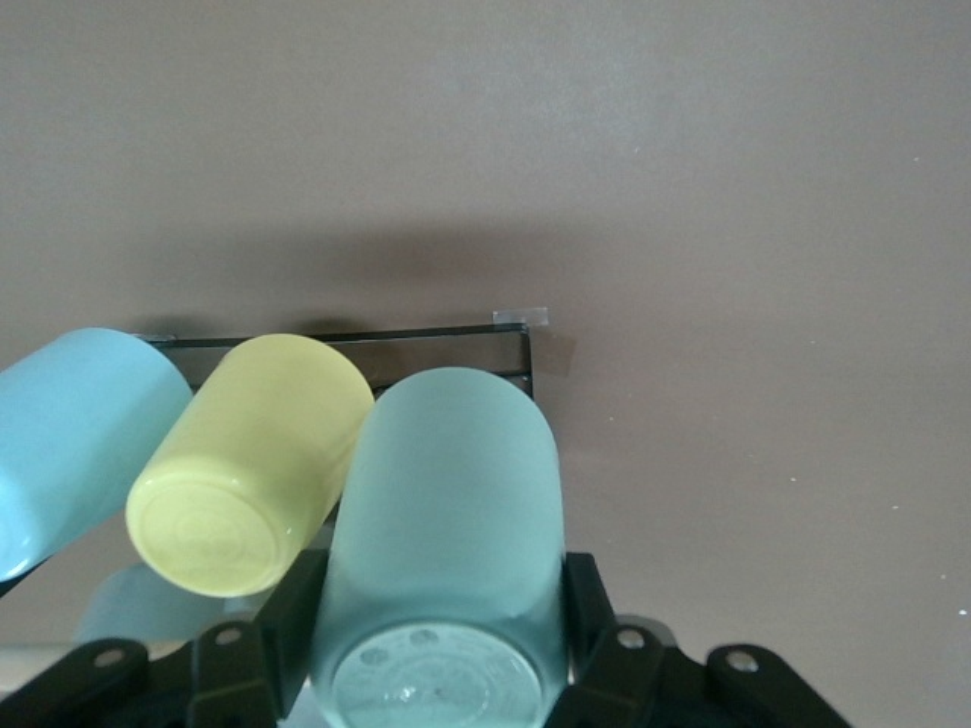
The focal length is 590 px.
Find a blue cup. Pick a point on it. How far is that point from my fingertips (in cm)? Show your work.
Where the fingertips would meet: pixel (450, 580), depth ~ 16.4 cm
Blue cup: pixel (69, 440), depth ~ 20.4 cm
Forward = object depth - fingertip depth = 20.4 - 16.4 = 4.0 cm
Right of the fingertips ~ -13.6 cm
Down from the fingertips ~ -3.4 cm
Total distance = sqrt(forward**2 + right**2 + down**2) = sqrt(4.0**2 + (-13.6)**2 + (-3.4)**2) = 14.6 cm
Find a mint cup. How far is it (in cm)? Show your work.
Pixel: (448, 517)
Opposite edges: (331, 548), (563, 548)
Size in the image = 563 - 331 = 232 px
Physical size ~ 5.6 cm
Distance from the camera = focal length * physical size / size in the image = 590 * 5.6 / 232 = 14.2 cm
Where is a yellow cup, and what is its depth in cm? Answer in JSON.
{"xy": [251, 463], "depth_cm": 18.6}
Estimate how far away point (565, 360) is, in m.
0.336
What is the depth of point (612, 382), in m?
0.340
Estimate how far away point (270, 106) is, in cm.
29.4
